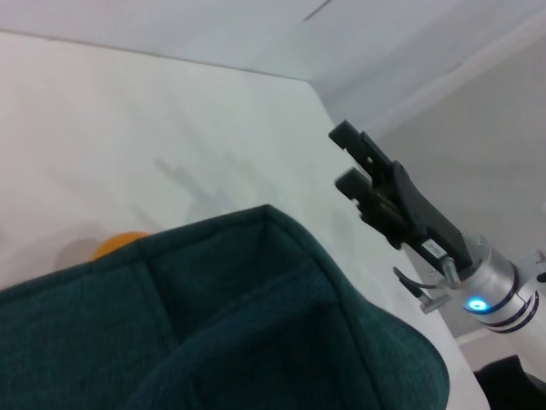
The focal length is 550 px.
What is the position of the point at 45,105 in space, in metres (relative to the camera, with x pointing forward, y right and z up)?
(0.430, -0.176, 0.077)

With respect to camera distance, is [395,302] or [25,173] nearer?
[25,173]

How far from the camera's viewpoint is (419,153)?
1507 mm

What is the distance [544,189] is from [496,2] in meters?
0.677

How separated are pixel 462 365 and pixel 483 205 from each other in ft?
2.367

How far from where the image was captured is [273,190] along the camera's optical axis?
648mm

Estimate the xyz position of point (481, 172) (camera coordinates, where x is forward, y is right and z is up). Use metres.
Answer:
(1.458, 0.541, 0.084)

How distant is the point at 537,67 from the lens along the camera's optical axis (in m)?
1.348

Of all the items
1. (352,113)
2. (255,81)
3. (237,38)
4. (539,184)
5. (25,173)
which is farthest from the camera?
(539,184)

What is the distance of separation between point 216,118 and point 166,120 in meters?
0.086

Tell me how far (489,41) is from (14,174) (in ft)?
3.293

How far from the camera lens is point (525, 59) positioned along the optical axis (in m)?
1.351

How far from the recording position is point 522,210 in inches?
57.11

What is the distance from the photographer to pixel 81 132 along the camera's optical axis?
1.469ft

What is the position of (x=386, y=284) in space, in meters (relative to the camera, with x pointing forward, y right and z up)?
(0.777, 0.158, -0.111)

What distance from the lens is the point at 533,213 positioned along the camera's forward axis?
144.4 centimetres

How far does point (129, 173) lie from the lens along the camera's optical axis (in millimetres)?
469

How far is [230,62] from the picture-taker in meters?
0.676

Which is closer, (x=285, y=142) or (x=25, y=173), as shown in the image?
(x=25, y=173)

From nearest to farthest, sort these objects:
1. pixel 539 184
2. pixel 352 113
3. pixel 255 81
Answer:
pixel 255 81, pixel 352 113, pixel 539 184

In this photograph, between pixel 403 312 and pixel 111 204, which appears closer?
pixel 111 204

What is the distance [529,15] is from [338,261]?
70.2 cm

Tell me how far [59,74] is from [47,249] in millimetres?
166
